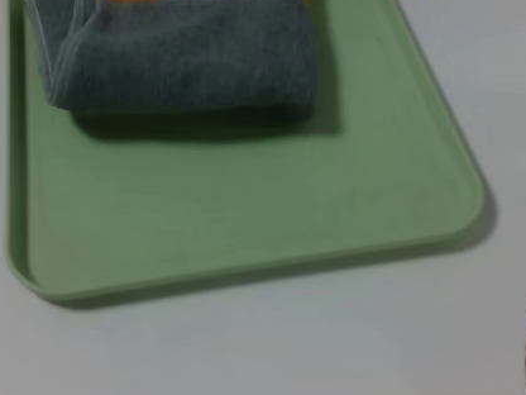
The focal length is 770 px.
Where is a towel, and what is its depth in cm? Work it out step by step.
Pixel: (178, 17)
Edges: (27, 7), (305, 7)
Apparent span = 305 - 27 = 278 px
True span ≈ 17.8 cm
Distance from the camera = focal length × true span / apparent span = 770 × 17.8 / 278 = 49.3 cm
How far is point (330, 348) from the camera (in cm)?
37.8
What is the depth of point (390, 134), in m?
0.458
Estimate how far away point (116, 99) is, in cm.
43.7
